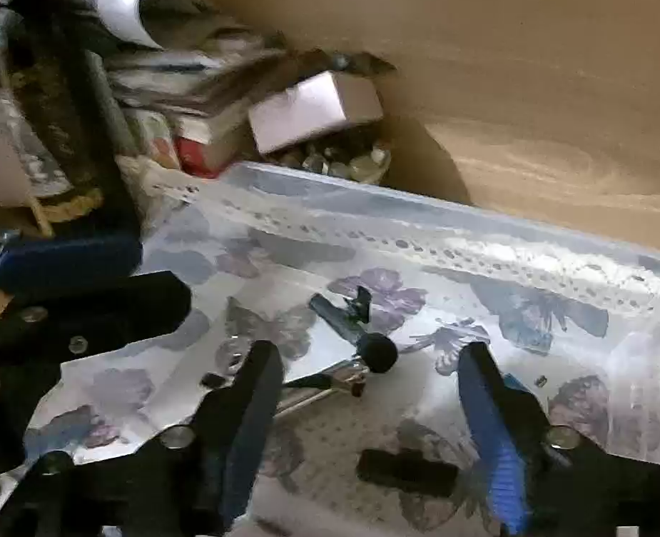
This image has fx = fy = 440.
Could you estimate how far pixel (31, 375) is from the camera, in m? 0.079 m
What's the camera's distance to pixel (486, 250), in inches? 10.7 in
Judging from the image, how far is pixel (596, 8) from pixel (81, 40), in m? 0.339 m
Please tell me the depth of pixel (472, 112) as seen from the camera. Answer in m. 0.292 m
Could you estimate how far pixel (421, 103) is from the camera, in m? 0.306 m
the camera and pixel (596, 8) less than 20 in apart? yes
